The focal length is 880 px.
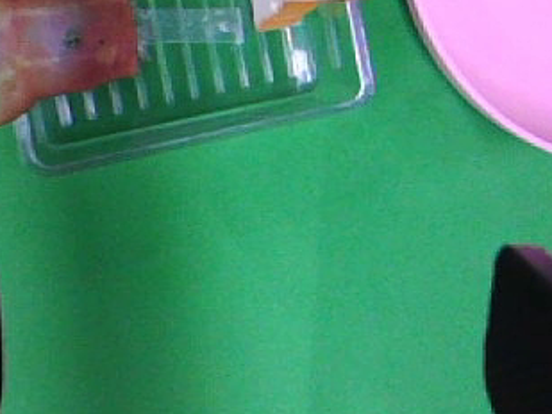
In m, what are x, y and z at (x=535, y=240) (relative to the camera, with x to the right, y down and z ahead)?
(0.119, 0.014, 0.418)

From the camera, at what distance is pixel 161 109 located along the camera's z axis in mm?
365

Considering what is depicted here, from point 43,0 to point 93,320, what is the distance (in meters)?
0.13

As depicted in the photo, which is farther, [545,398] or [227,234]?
[227,234]

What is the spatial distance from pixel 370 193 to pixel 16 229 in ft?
0.50

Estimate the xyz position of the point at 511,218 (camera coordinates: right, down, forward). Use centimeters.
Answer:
(10.8, 0.5, 41.4)

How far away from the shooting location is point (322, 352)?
1.302 feet

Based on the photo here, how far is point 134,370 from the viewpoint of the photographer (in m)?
0.38

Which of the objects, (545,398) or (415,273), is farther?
(415,273)

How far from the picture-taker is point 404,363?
0.41 m

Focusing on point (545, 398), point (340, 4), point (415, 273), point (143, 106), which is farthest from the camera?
point (415, 273)

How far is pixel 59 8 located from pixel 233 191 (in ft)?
0.35

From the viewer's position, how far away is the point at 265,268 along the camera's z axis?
0.39m

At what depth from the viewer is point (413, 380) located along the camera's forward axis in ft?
1.34

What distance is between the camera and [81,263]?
36.5 cm

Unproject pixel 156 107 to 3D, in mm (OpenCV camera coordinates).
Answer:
(-50, -41, 364)

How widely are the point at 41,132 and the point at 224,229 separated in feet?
0.28

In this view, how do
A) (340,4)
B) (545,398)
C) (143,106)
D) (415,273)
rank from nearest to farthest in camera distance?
1. (545,398)
2. (340,4)
3. (143,106)
4. (415,273)

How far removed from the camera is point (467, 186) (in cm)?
40.6

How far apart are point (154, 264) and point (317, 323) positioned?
0.08 metres

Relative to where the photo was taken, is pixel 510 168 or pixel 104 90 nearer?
pixel 104 90

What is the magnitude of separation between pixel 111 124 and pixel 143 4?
52 millimetres

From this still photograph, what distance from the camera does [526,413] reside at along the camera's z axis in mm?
114
